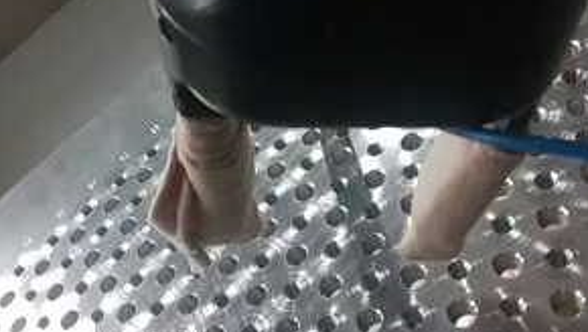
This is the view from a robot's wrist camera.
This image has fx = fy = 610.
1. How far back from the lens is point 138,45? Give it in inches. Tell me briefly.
The distance between the lens and point 138,45 is 72.7 inches.
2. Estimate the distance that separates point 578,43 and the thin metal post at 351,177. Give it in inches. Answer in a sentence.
The vector from point 578,43 to the thin metal post at 351,177 has a length of 3.7 inches.
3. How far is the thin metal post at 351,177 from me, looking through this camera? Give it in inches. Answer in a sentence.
From the lens, the thin metal post at 351,177 is about 9.0 inches away.
